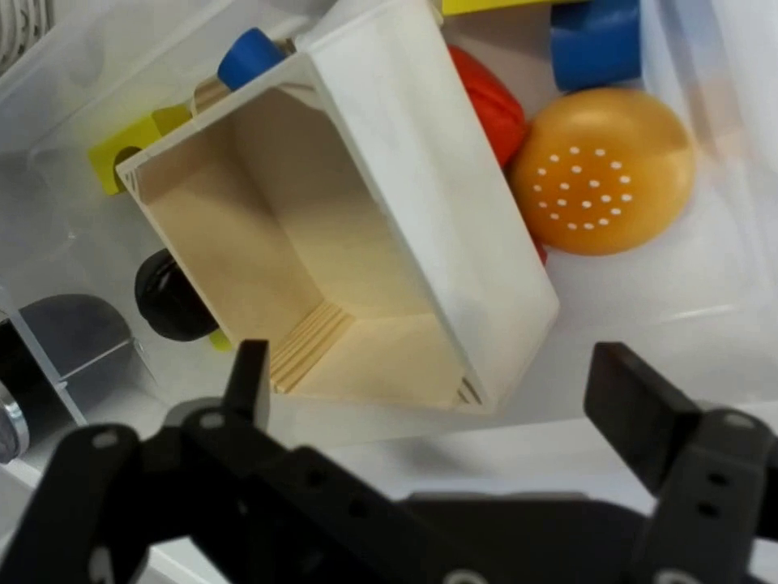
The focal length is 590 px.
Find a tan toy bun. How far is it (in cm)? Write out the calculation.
Position in the image: (601, 169)
Edge pixels: (571, 94), (637, 247)
Span in pixels = sqrt((637 - 571)**2 + (247 - 94)**2) = 167 px
Actual span ~ 6.8 cm
Distance = focal length * actual span / span in pixels = 590 * 6.8 / 167 = 24.0 cm
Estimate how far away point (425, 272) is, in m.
0.183
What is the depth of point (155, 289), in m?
0.337
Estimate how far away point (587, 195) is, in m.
0.238
